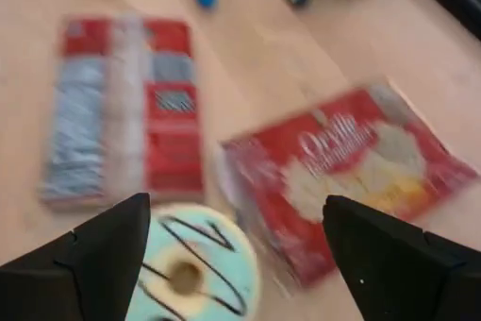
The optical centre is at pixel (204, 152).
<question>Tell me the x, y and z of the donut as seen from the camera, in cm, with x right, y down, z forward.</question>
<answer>-0.4, 7.0, 16.3</answer>
